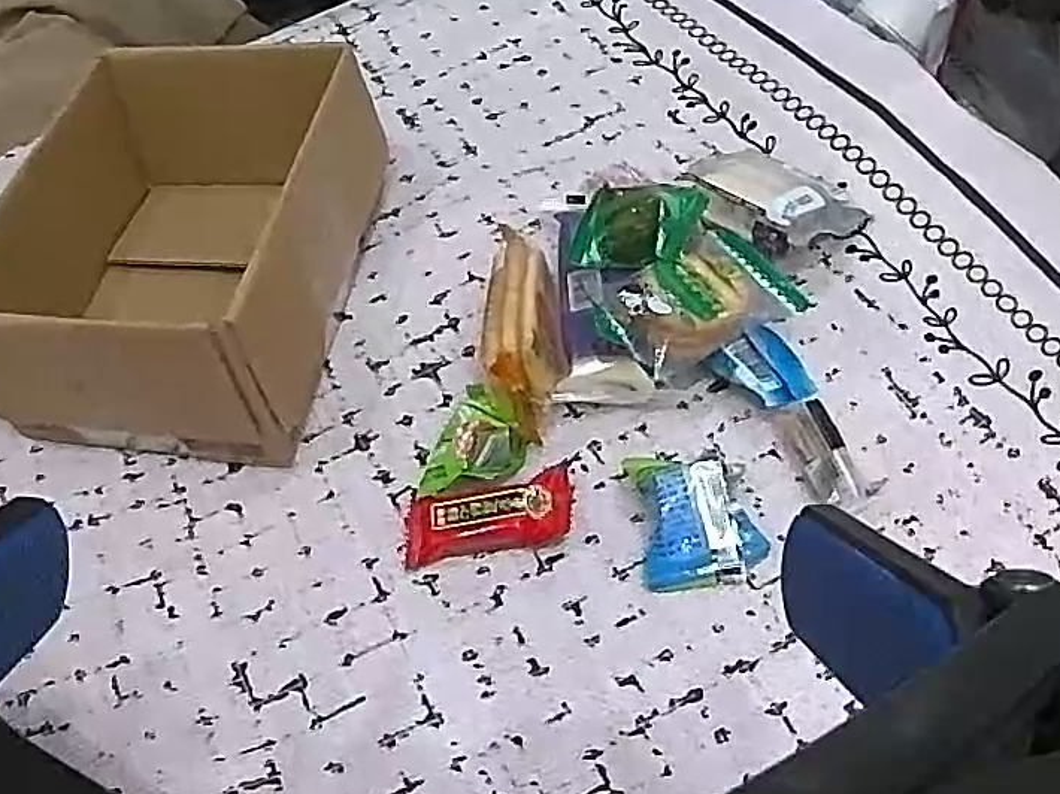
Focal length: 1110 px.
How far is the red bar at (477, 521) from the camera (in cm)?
43.9
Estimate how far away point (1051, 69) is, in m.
0.85
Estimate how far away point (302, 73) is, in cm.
56.3
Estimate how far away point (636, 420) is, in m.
0.45
